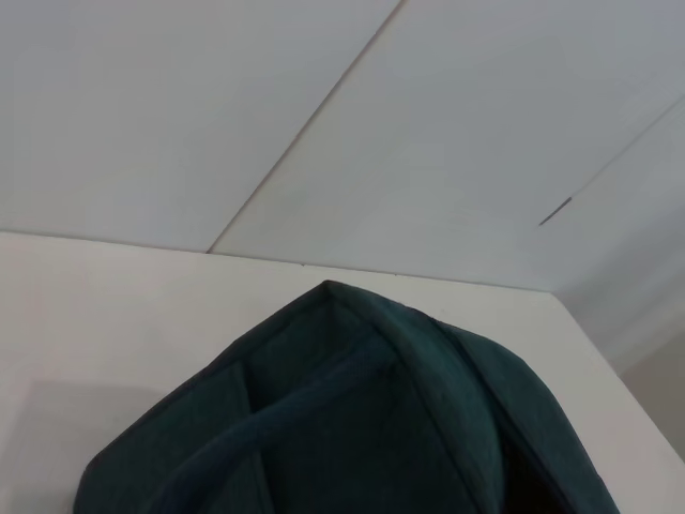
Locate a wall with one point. <322, 119>
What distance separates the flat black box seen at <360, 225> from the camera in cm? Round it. not in view
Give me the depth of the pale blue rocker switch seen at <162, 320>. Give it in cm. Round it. no pale blue rocker switch in this image
